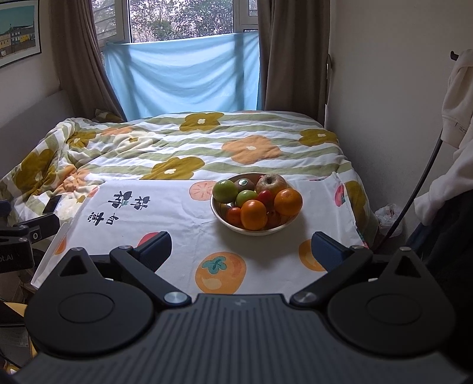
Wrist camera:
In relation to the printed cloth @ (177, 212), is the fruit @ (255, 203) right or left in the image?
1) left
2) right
2

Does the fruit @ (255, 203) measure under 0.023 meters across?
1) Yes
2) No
2

